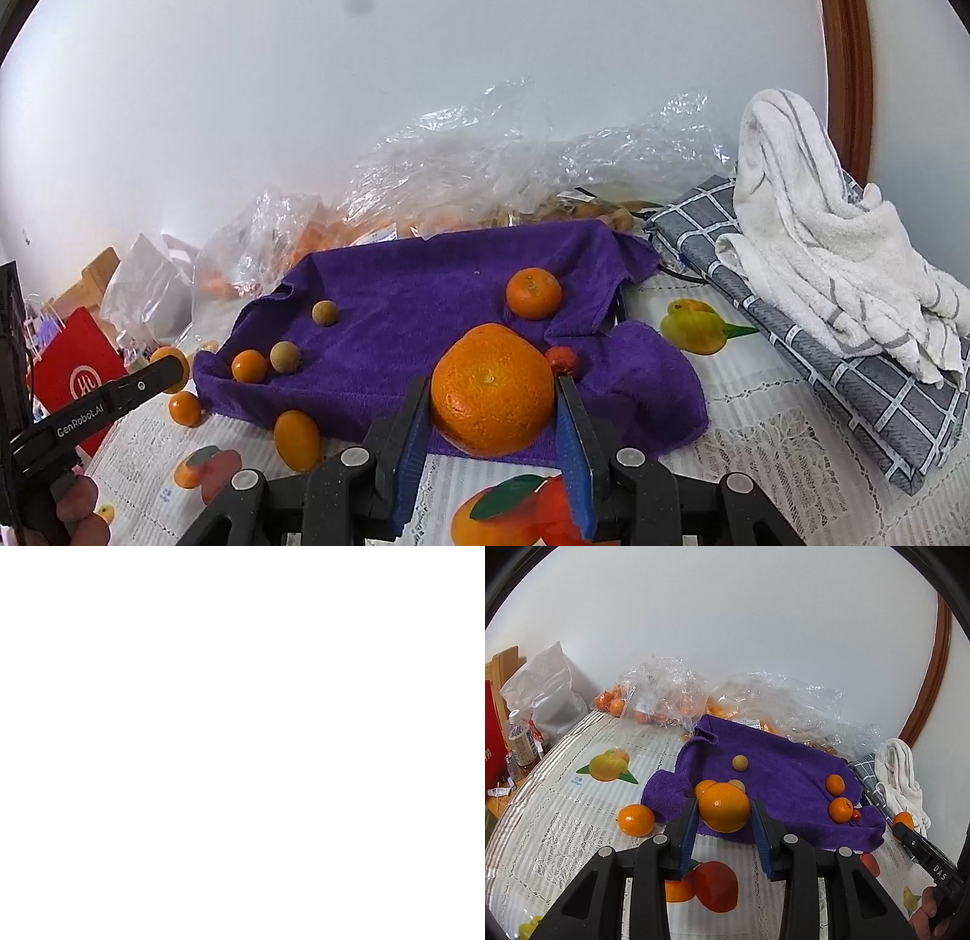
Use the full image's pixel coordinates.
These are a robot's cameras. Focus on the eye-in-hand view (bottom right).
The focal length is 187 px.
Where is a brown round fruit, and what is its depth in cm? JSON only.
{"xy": [740, 763], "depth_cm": 27.2}
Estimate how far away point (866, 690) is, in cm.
39.8
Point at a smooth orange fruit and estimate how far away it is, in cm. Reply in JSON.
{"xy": [724, 813], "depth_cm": 10.5}
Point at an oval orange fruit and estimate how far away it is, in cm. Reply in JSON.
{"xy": [635, 820], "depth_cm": 14.8}
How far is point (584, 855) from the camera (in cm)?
11.7
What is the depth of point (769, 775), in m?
0.298
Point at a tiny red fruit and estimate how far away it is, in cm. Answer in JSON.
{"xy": [855, 815], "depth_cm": 24.7}
